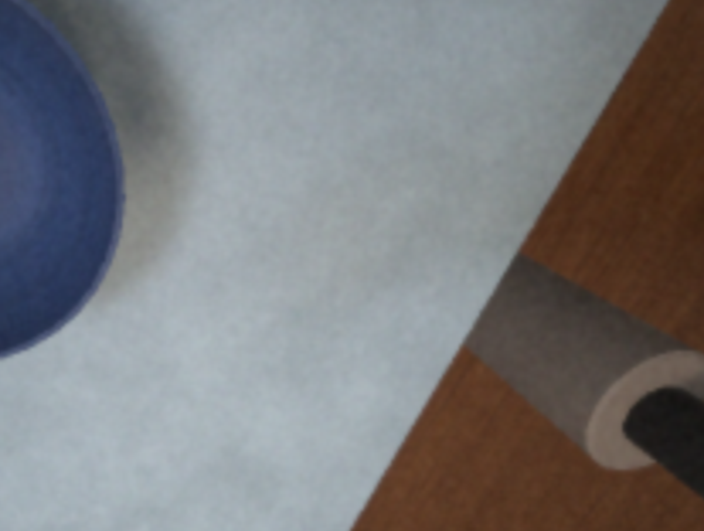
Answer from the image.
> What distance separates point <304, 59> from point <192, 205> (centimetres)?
8.1 cm.
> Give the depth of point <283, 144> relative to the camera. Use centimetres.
32.5 cm.
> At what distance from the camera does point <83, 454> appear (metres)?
0.336 m.
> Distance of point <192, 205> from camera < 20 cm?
No.
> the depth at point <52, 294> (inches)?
10.5 in.
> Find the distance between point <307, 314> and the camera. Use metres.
0.360 m.
